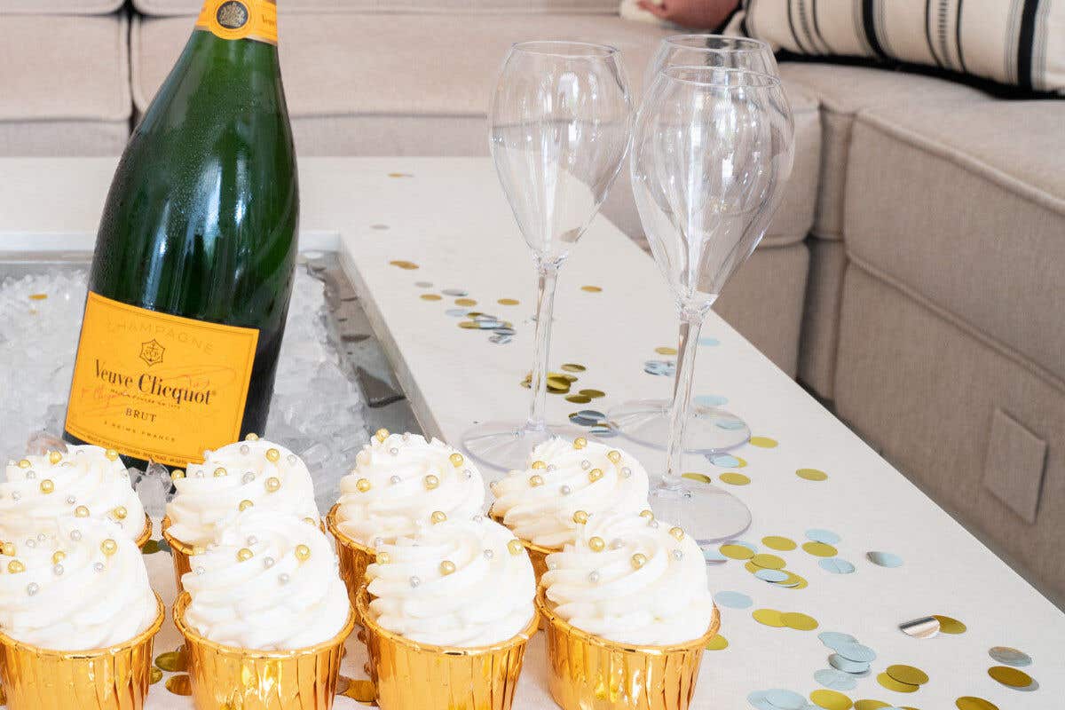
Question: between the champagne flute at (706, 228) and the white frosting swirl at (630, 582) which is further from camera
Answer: the champagne flute

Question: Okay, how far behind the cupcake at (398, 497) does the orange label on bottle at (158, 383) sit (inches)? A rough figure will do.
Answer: approximately 7 inches

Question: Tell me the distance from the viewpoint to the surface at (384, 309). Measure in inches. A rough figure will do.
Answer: approximately 48 inches

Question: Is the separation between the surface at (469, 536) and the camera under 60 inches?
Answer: yes

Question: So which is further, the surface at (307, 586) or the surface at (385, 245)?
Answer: the surface at (385, 245)

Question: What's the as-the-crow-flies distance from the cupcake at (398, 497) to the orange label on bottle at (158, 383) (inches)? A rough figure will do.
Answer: approximately 9 inches

